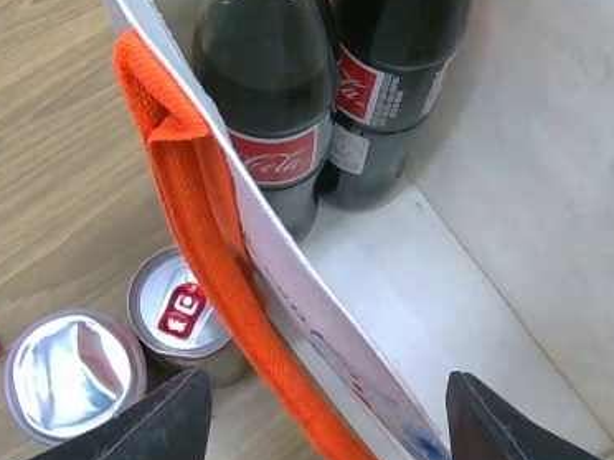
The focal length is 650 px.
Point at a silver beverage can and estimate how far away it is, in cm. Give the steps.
Location: (76, 366)
Opposite edges: (8, 403), (135, 340)
Size in pixels = sqrt((135 - 8)^2 + (403 - 340)^2) = 142 px
Actual size: about 5.4 cm
Distance from the camera = focal length * actual size / size in pixels = 650 * 5.4 / 142 = 24.7 cm
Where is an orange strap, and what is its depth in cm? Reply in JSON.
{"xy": [193, 180], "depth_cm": 21.4}
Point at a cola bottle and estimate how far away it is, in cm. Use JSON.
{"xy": [263, 61], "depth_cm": 22.9}
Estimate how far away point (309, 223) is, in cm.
40.7
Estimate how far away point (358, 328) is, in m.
0.169
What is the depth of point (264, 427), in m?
0.405
